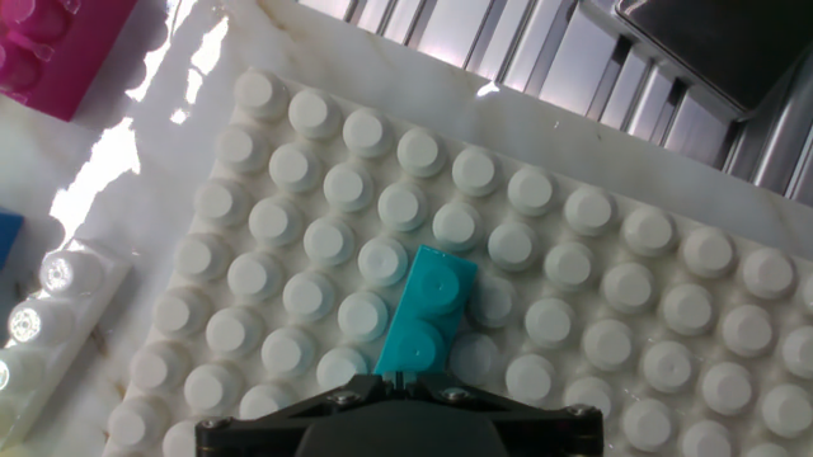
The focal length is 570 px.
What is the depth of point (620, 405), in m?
0.304
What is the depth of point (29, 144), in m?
0.360
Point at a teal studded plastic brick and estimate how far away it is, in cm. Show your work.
Position in the image: (441, 273)
Edges: (398, 308), (456, 329)
Size in pixels = √((456 − 398)² + (329 − 308)²) = 62 px
Real size ≈ 3.2 cm
Depth = focal length × real size / size in pixels = 570 × 3.2 / 62 = 29.4 cm
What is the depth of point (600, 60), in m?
0.353
